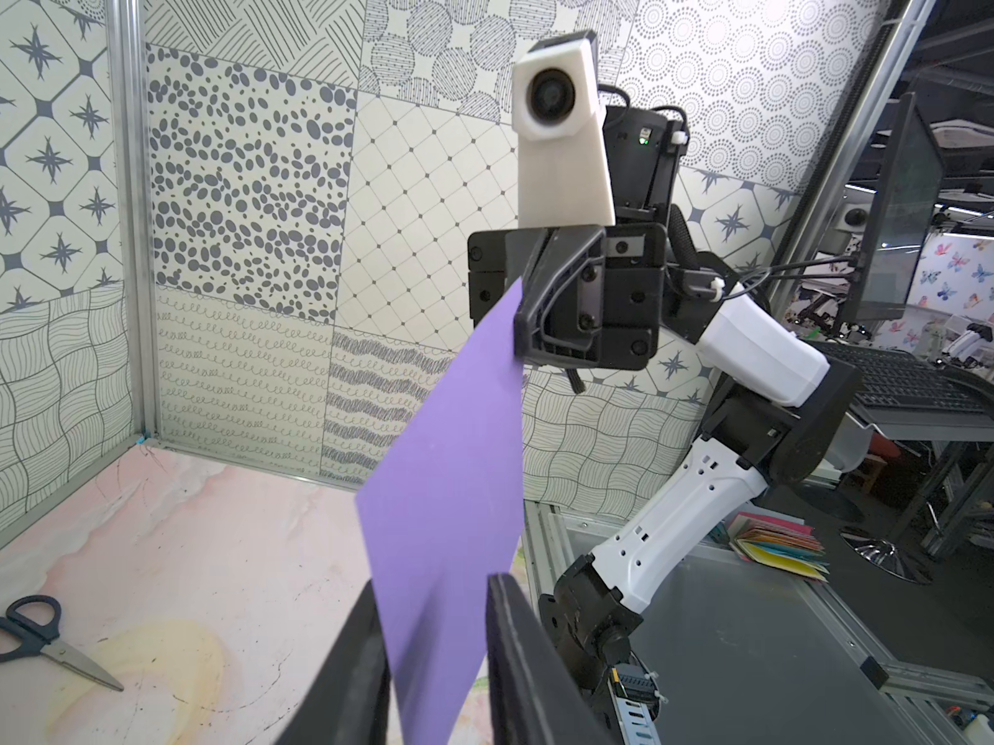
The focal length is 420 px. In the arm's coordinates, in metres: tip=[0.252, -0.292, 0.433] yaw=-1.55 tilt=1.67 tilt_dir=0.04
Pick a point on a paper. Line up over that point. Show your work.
Paper: pixel (445, 504)
Where the gripper would land: (439, 599)
Error right in the picture: about -0.001 m
Error up in the picture: about 0.012 m
Picture right, in the arm's axes = (cos(yaw), sin(yaw)) = (cos(-1.55), sin(-1.55)) = (0.021, -1.000)
Picture up, in the arm's axes = (-sin(yaw), cos(yaw)) = (1.000, 0.021)
Move = error right * picture right + error up * picture up = -0.001 * (0.021, -1.000) + 0.012 * (1.000, 0.021) = (0.012, 0.001) m
New position = tip + move = (0.252, -0.292) + (0.012, 0.001) = (0.264, -0.291) m
Length of the move = sqrt(0.012^2 + 0.001^2) = 0.012 m
Lined up already (within 0.02 m)? 0.012 < 0.02, so yes
